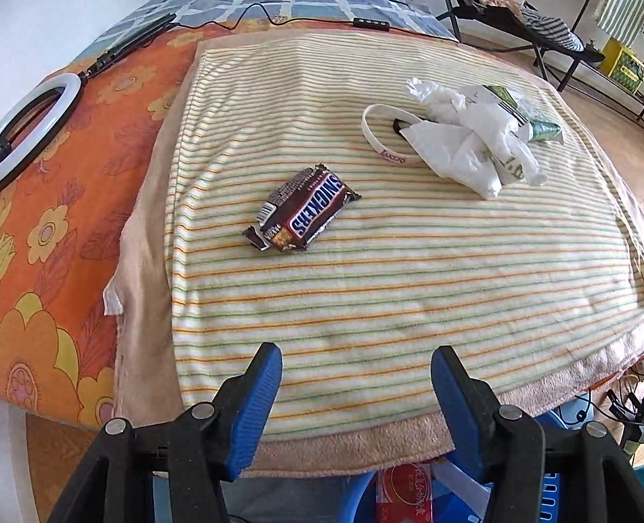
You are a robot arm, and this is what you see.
depth of the striped towel at pixel (x=403, y=281)
Tell me briefly. -> Looks like 20.4 cm.
Find the depth of the spot at (x=528, y=340). Tell me briefly. -> Somewhere near 18.8 cm.
In three-dimensional space, how far apart are the spot at (x=315, y=274) and the striped towel at pixel (x=403, y=281)? Tell me briefly. -> Just about 5.9 cm.
How far off is the spot at (x=223, y=220) from whoever took this picture? Tell me briefly. -> I'd say 21.3 cm.
Pick the nearer of the spot at (x=548, y=225) and the spot at (x=111, y=125). Tell me briefly. -> The spot at (x=548, y=225) is nearer the lens.
Do you think the spot at (x=227, y=187) or the spot at (x=366, y=352) is closer to the camera? Tell me briefly. -> The closer one is the spot at (x=366, y=352).
What's the depth to the spot at (x=315, y=274)? Tell me briefly. -> Around 20.0 cm.
